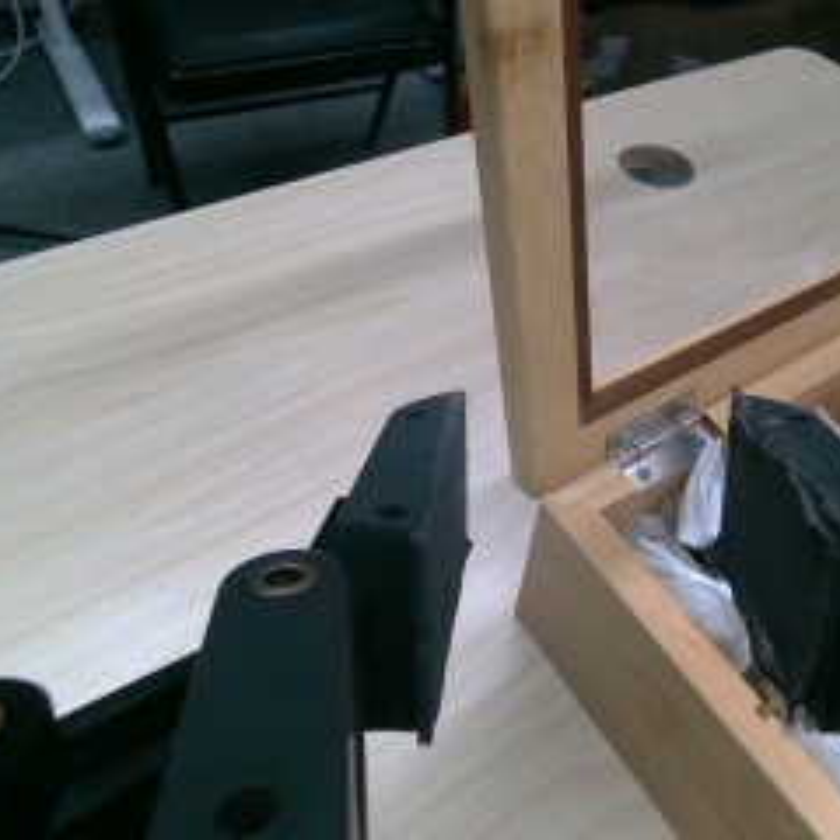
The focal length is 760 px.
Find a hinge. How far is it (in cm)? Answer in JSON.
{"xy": [656, 446], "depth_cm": 23.7}
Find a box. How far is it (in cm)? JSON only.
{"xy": [785, 166], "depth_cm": 23.8}
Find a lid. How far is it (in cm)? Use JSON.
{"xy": [719, 201], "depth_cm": 22.5}
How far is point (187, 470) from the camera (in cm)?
29.7
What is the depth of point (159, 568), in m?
0.27
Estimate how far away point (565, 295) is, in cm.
19.3
